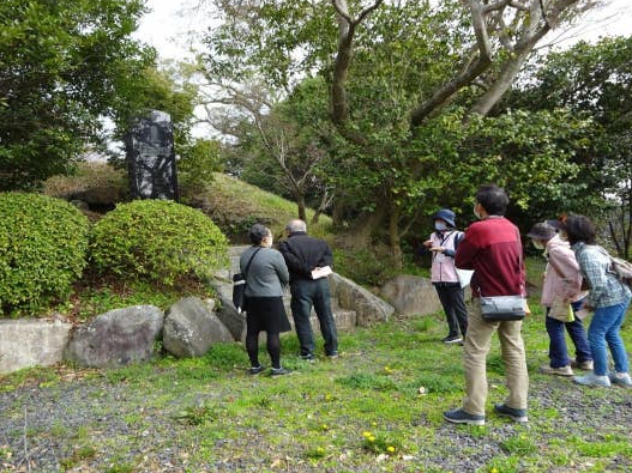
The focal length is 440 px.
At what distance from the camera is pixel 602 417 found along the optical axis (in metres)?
3.95

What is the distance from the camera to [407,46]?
9.06m

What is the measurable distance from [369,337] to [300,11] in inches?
279

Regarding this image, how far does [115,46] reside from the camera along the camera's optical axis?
7.35m

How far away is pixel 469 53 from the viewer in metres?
10.4

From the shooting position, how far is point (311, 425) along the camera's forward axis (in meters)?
3.78

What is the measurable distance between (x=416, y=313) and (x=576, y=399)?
443cm

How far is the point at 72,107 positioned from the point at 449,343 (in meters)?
7.05

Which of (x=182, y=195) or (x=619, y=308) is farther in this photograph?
(x=182, y=195)

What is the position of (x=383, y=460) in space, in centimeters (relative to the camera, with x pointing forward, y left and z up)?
(320, -48, -161)

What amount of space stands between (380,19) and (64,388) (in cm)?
866

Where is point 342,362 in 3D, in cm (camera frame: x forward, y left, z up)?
(590, -35, -168)

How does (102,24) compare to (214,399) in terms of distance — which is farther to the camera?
(102,24)

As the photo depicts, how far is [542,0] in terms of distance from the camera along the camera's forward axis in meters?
8.01

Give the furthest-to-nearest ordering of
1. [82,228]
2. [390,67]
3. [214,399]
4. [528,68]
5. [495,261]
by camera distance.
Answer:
1. [528,68]
2. [390,67]
3. [82,228]
4. [214,399]
5. [495,261]

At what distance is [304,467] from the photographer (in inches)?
123

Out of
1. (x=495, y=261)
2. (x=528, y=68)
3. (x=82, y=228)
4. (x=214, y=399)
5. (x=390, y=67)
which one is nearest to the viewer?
(x=495, y=261)

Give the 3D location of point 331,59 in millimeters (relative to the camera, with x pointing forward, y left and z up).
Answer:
(10161, -350, 4076)

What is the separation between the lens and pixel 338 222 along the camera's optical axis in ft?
45.4

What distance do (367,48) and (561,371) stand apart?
7472mm

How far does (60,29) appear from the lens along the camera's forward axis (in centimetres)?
573

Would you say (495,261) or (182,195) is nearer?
(495,261)

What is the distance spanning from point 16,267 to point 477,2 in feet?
28.1
